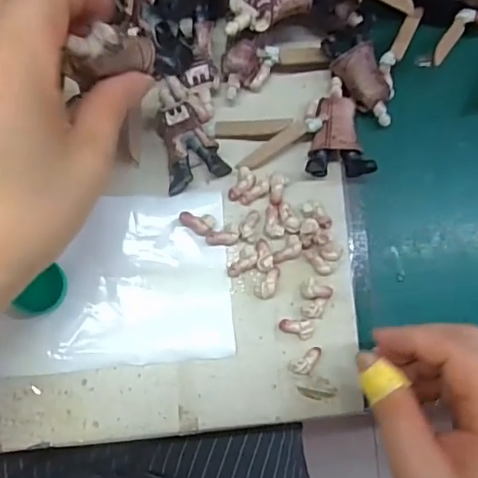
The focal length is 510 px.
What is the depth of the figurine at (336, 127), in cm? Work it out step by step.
Edges: (337, 77), (313, 177)
Real size: about 6.1 cm
Size in the image = sqrt((337 - 313)^2 + (177 - 77)^2) = 103 px
Depth = focal length * real size / size in the image = 510 * 6.1 / 103 = 30.2 cm
